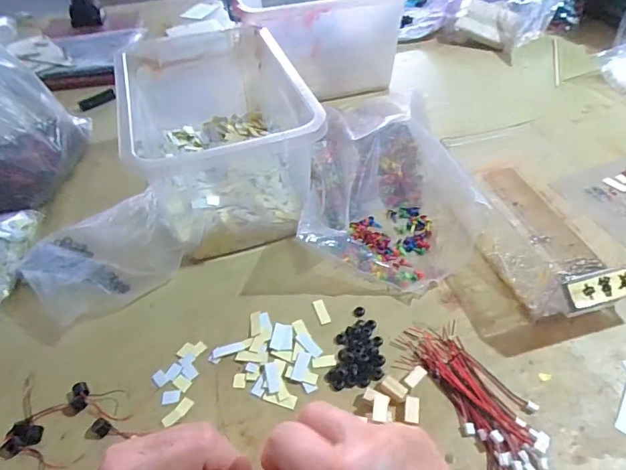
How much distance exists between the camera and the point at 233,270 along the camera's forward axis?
0.476 metres

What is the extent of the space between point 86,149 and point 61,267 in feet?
0.888

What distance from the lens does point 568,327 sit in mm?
410

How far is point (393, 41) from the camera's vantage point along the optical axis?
2.248 ft

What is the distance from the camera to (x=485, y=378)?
37.4cm

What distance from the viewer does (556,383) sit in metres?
0.371

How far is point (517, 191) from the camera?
54.0cm

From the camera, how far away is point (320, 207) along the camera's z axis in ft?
1.545

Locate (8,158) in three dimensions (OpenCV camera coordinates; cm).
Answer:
(-38.2, -9.6, 54.3)

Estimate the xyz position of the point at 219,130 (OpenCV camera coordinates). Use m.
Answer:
(-0.136, -0.152, 0.630)

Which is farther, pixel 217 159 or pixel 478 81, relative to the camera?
pixel 478 81

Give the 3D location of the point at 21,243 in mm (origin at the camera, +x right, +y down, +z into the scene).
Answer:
(-331, 9, 491)

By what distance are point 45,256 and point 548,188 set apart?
0.584 meters

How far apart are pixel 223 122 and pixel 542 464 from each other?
0.554 metres

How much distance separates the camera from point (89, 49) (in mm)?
863

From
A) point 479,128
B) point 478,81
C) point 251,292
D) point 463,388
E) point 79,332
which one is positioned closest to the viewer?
point 463,388

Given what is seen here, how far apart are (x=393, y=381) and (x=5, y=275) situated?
1.330ft

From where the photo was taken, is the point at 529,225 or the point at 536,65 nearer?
the point at 529,225

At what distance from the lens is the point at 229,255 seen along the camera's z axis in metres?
0.487

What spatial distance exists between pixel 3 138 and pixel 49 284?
23.7 cm

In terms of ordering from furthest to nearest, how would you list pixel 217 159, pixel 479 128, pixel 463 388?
pixel 479 128
pixel 217 159
pixel 463 388

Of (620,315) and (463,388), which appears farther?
(620,315)

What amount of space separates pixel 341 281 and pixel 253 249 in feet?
0.363
